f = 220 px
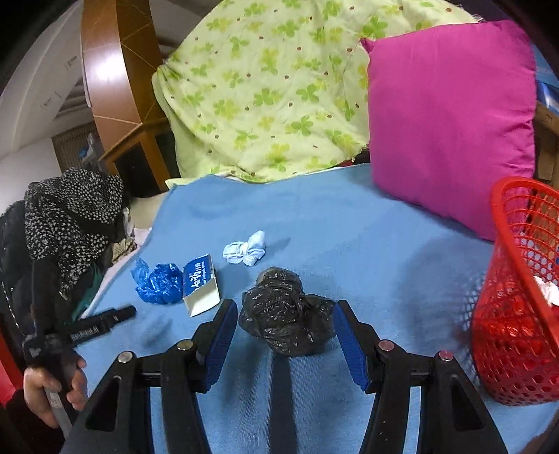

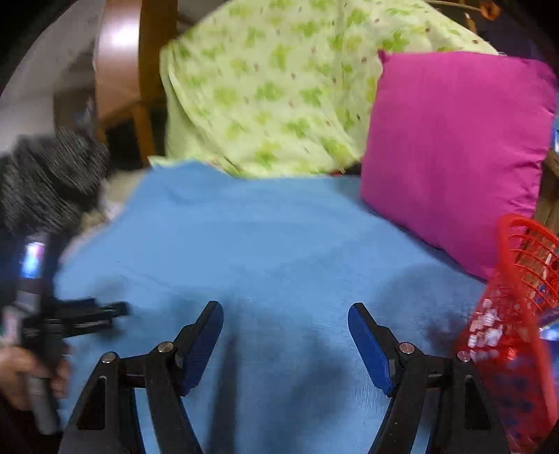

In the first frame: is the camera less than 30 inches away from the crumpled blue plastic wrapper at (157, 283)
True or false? true
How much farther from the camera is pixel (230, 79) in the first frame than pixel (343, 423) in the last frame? 24.9 inches
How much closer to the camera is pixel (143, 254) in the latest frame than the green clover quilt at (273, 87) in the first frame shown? 16.3 inches
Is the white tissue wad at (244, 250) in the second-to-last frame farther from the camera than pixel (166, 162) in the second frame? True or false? false
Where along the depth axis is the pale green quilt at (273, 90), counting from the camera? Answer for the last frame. 29.4 inches
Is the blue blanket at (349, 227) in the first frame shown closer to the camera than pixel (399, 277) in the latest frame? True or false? false
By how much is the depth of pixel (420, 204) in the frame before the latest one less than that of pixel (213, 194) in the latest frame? 8.5 inches
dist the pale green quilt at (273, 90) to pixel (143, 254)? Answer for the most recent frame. 32.4 inches
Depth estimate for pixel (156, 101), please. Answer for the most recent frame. 29.3 inches
